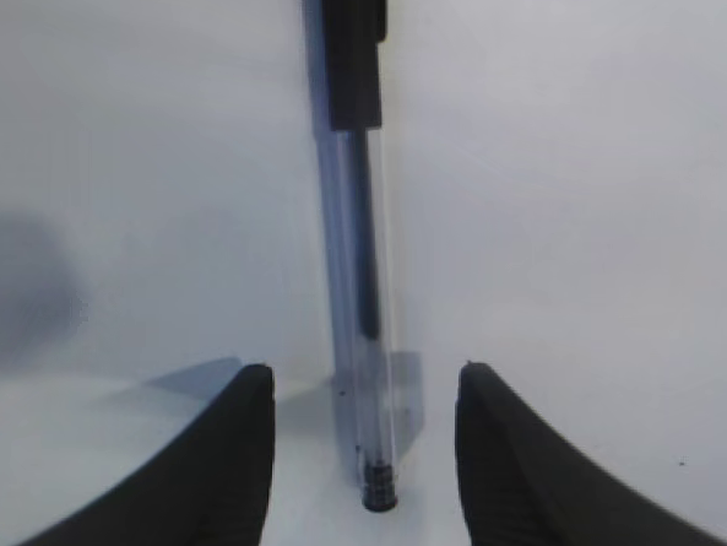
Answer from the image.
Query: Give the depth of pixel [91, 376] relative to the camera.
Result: 122mm.
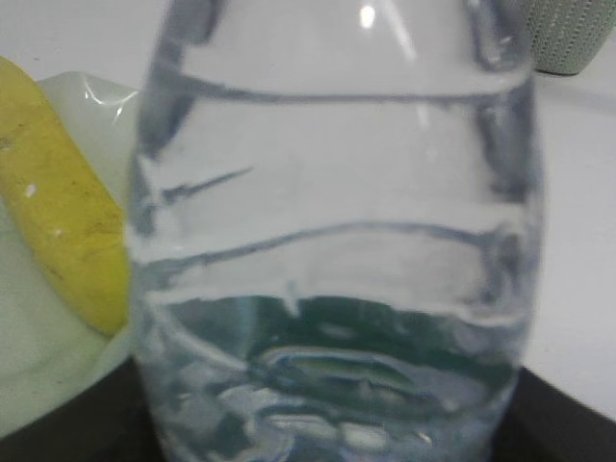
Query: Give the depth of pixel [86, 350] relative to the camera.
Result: 184mm.
